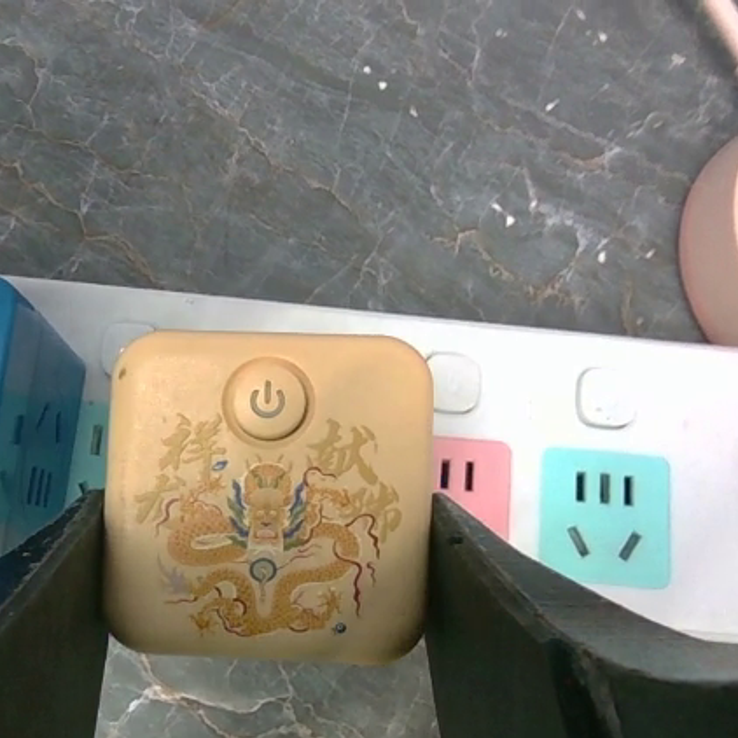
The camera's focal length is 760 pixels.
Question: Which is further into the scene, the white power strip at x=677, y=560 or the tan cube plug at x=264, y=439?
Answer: The more distant is the white power strip.

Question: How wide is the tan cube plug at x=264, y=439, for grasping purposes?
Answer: It's about 5.5 cm across.

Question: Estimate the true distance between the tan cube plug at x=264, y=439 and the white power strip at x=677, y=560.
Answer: roughly 12.7 cm

